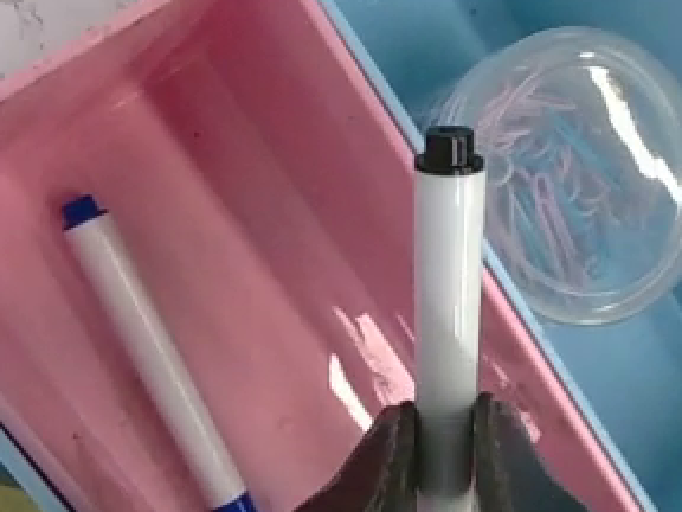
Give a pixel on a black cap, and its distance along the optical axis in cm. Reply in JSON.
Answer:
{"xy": [448, 152], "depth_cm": 12.5}

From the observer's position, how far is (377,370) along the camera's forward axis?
8.72 inches

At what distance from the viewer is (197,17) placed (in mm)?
170

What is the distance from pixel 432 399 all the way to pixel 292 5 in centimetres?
6.6

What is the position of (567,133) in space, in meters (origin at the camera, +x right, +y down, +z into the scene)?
(0.048, -0.026, 0.196)

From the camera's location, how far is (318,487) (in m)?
0.105

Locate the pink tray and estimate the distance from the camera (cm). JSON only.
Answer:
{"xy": [264, 186], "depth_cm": 21.4}

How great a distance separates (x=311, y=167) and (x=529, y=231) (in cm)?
4.8

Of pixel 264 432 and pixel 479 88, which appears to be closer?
pixel 479 88

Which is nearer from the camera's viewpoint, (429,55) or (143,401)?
(143,401)

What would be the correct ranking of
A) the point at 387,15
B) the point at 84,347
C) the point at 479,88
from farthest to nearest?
the point at 387,15, the point at 84,347, the point at 479,88

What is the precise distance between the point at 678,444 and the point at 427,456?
0.137 meters

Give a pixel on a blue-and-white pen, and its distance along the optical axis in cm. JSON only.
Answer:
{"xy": [155, 373], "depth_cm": 20.2}

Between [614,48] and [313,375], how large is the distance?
99mm

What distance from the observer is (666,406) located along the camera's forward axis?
0.813ft

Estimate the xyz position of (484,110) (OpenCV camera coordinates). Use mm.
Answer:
(28, -29, 183)

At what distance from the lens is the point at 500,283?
157mm

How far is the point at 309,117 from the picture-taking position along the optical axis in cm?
17.8

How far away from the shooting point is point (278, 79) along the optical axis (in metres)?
0.179

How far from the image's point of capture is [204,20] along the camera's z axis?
17.4 cm
